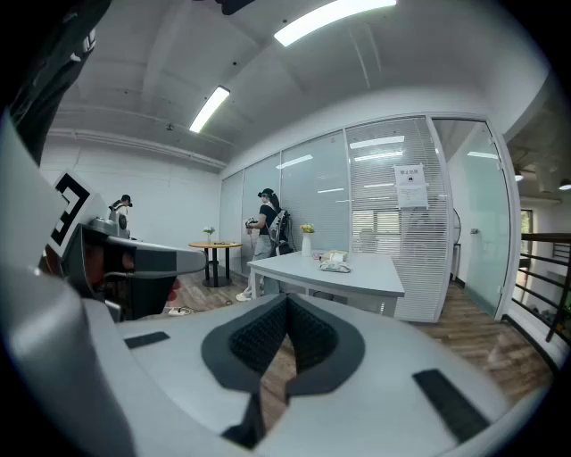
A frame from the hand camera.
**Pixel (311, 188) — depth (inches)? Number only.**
72.3

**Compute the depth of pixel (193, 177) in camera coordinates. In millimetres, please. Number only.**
3135

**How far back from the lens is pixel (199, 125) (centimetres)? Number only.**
189.1

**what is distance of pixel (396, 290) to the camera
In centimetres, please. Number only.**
46.3

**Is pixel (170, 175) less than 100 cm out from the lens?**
nope

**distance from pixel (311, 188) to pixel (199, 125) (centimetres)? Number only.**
242.6

